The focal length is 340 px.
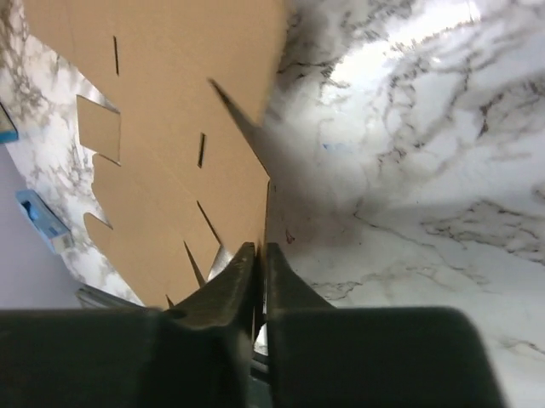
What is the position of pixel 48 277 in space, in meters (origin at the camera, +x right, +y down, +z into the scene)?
(-0.490, 0.155, 0.715)

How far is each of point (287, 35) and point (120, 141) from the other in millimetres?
206

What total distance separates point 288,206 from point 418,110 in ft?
0.29

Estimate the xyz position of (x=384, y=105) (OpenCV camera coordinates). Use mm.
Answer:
(43, -40, 132)

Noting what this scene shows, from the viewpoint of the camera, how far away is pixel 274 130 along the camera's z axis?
0.17m

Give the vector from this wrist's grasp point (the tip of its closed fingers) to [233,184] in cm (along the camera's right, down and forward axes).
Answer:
(-1.9, -3.2, 5.5)

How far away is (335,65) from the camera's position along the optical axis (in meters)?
0.14

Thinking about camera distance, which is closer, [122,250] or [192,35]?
[192,35]

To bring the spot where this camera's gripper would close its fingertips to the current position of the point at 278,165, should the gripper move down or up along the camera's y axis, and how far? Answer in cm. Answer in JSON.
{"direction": "up", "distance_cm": 4.2}

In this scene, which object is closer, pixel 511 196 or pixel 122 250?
pixel 511 196

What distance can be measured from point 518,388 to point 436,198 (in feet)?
0.29

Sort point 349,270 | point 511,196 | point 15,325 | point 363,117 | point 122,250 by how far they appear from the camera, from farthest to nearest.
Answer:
point 122,250, point 349,270, point 363,117, point 511,196, point 15,325

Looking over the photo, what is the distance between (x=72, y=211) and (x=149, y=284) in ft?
0.72

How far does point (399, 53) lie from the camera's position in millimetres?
121

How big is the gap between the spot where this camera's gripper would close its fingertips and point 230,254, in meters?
0.10

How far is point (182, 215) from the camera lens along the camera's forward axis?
0.27m

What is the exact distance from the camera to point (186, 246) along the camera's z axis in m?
0.29

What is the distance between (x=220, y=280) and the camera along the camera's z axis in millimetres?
99

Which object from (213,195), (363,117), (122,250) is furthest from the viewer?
(122,250)

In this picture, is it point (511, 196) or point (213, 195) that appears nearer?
point (511, 196)

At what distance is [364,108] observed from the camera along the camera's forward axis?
0.14 m

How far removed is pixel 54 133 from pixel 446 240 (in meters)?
0.46

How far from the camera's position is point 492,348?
0.14 m

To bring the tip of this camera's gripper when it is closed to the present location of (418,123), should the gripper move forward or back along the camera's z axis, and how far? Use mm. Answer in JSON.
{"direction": "back", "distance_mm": 23}

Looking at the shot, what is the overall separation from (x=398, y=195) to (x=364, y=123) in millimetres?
34

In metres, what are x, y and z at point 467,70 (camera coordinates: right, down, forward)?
(0.064, -0.045, 0.109)

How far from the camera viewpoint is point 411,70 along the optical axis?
0.12m
